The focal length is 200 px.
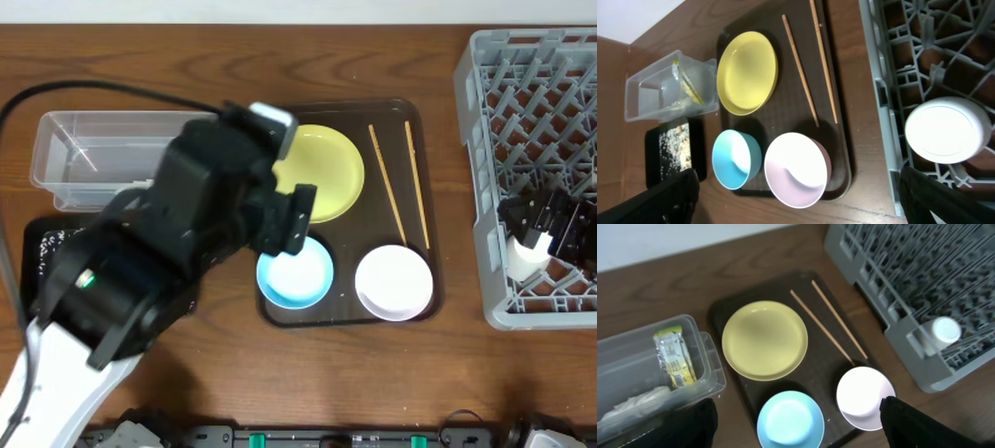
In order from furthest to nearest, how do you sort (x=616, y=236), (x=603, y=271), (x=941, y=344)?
(x=603, y=271) > (x=616, y=236) > (x=941, y=344)

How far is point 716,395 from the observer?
0.406 meters

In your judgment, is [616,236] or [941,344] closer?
[941,344]

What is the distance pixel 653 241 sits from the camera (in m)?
0.474

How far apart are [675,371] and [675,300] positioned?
7.69 inches

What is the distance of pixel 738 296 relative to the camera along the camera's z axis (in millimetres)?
489

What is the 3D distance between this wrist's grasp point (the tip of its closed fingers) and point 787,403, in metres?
0.324

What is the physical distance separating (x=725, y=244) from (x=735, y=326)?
25.8 cm

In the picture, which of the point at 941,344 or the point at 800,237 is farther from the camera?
the point at 800,237

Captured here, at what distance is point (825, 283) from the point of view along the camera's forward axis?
524 millimetres

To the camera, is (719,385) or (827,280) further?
(827,280)

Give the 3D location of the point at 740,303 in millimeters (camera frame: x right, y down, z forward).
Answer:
(-137, -80, 485)

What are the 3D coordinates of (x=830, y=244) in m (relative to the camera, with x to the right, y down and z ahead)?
(0.091, -0.252, 0.554)

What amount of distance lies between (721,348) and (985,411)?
0.605 m

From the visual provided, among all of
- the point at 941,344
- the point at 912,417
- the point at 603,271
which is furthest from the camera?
the point at 603,271

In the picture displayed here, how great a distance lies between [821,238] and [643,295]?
1.617 ft

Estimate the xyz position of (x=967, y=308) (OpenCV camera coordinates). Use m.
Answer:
(0.445, -0.072, 0.524)

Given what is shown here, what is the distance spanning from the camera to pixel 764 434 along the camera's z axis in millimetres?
378

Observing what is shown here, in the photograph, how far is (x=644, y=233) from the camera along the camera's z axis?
450 millimetres

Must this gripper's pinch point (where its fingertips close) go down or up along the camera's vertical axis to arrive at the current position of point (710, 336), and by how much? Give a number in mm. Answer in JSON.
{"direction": "up", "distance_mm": 34}

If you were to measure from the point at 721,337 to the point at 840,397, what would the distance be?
0.939ft

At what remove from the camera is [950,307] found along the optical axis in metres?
0.524

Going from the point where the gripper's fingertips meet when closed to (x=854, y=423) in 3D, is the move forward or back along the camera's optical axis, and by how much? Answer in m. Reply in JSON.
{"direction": "forward", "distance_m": 0.289}

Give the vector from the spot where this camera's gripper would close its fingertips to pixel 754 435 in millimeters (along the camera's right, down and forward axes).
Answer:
(-81, 157, 291)

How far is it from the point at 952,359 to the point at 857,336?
23.3cm

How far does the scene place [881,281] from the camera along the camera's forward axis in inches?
18.08

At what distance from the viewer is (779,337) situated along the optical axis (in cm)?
46.1
